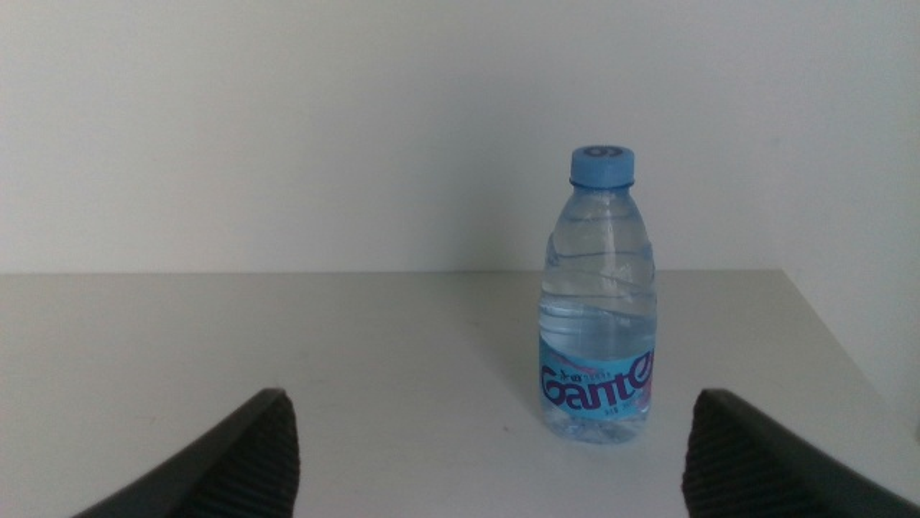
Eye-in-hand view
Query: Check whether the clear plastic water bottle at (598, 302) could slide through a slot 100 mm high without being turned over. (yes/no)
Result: No
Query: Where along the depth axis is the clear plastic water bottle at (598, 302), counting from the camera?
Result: About 336 mm
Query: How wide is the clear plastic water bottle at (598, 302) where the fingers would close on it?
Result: About 59 mm
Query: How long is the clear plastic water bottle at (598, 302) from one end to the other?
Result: About 164 mm
